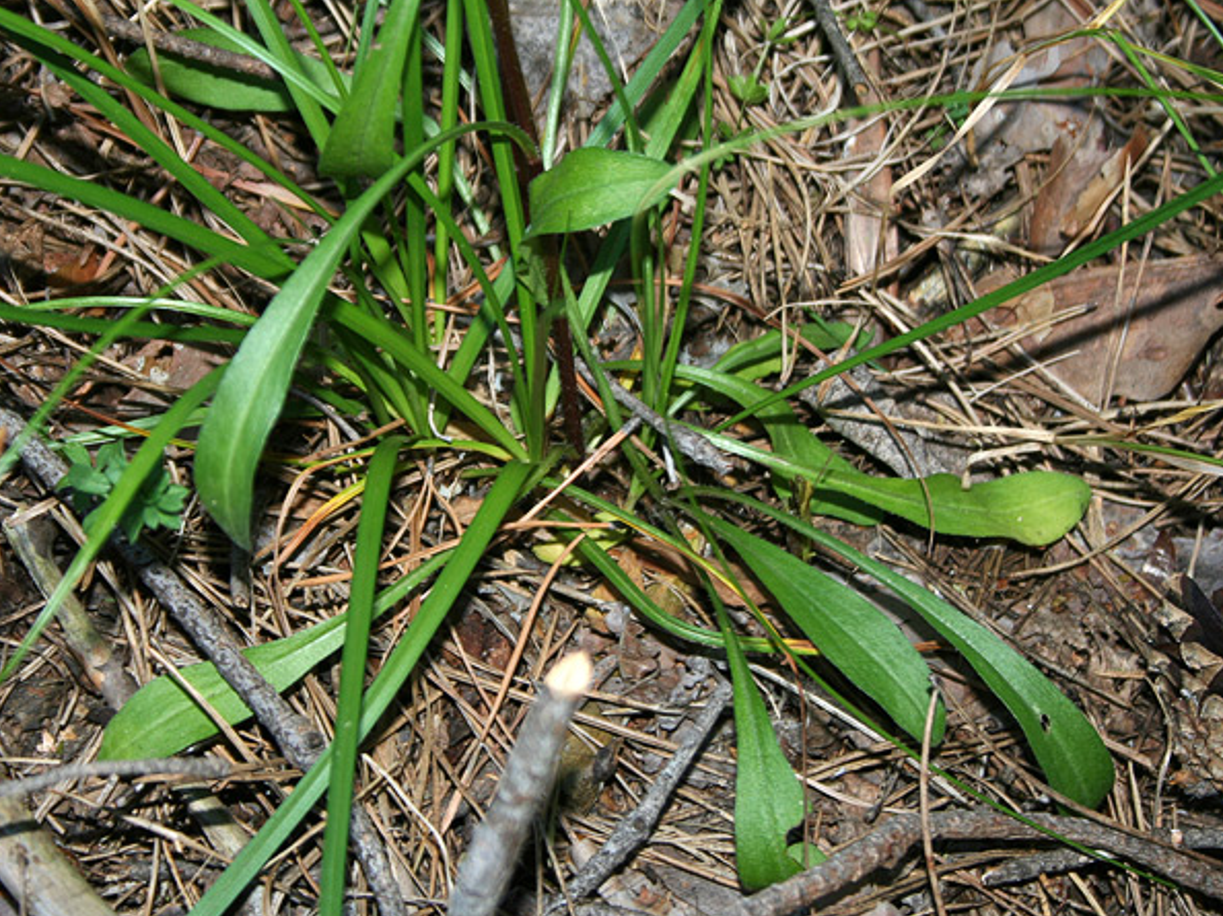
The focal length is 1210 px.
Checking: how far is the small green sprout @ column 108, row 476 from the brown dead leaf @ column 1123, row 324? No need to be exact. 25 cm
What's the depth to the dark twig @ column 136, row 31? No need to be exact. 28 cm
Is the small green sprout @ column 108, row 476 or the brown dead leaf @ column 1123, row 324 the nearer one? the small green sprout
